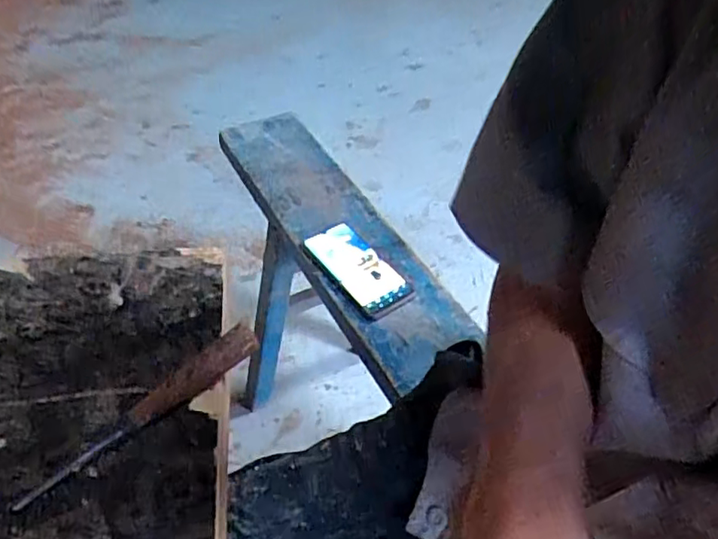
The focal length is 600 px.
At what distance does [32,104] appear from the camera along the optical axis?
5.666 ft

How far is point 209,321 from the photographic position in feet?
1.48

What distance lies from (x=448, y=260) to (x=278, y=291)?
1.974 ft

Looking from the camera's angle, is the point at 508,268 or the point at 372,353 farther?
the point at 372,353

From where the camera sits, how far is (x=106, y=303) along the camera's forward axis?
461 millimetres

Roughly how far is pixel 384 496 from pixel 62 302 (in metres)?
0.32

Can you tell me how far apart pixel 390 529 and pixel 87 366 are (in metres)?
0.29

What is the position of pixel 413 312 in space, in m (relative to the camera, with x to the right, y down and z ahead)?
(0.068, 0.054, 0.746)

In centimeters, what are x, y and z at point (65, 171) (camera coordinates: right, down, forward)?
(-76.9, -25.8, 156.2)

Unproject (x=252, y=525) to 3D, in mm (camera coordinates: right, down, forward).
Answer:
(-99, 237, 553)

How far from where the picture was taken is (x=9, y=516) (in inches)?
13.81

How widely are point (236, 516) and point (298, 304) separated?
52.7 centimetres

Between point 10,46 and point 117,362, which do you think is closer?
point 117,362

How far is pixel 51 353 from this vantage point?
0.43 m

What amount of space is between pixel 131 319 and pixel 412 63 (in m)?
1.39

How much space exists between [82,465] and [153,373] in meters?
0.07

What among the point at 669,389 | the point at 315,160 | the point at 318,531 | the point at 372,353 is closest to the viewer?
the point at 669,389

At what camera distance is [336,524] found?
54.0 cm

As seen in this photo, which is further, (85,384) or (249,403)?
(249,403)

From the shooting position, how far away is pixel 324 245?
0.81 meters

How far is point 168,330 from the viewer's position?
0.45m

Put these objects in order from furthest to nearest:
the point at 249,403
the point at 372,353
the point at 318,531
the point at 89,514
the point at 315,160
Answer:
the point at 249,403
the point at 315,160
the point at 372,353
the point at 318,531
the point at 89,514

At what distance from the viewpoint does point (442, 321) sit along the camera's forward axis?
73.7 centimetres
